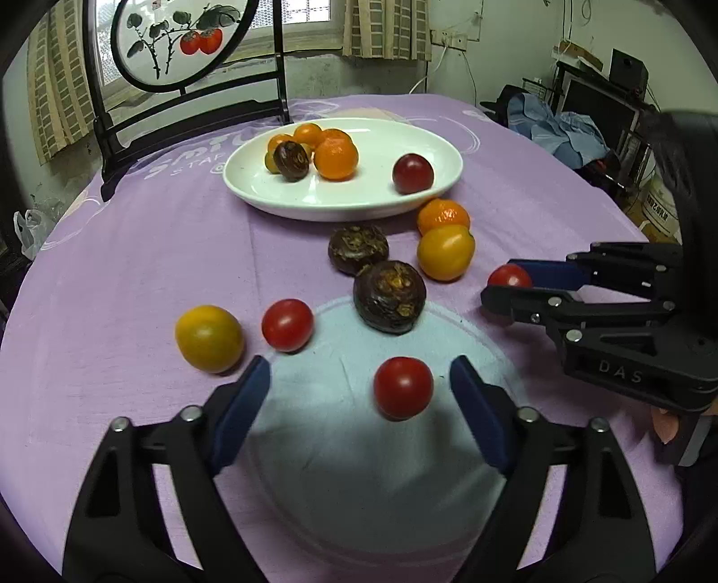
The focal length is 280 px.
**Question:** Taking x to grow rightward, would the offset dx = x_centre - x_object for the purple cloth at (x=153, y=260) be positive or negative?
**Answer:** Positive

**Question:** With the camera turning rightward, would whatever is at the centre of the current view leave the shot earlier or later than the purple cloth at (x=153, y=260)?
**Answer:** Later

